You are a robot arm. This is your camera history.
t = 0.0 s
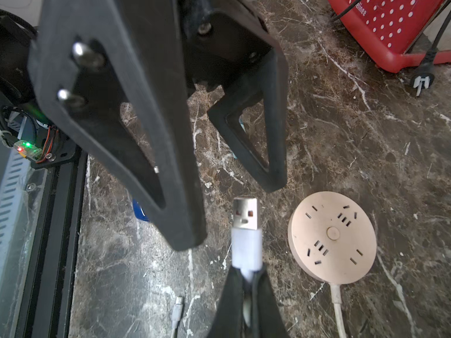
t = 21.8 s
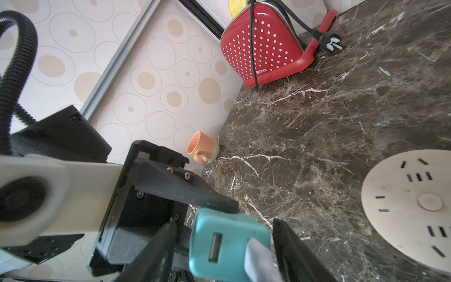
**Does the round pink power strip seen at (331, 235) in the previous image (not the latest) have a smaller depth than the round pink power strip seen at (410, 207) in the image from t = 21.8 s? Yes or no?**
no

